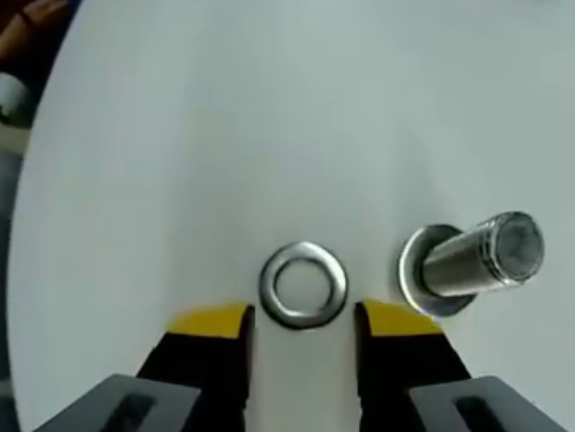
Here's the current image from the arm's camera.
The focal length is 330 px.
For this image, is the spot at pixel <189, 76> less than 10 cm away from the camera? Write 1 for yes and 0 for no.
0

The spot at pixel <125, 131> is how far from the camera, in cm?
16

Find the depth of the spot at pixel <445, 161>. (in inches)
6

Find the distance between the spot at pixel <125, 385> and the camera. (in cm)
6

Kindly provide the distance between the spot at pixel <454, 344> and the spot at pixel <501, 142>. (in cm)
10

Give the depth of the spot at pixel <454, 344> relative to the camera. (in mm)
123

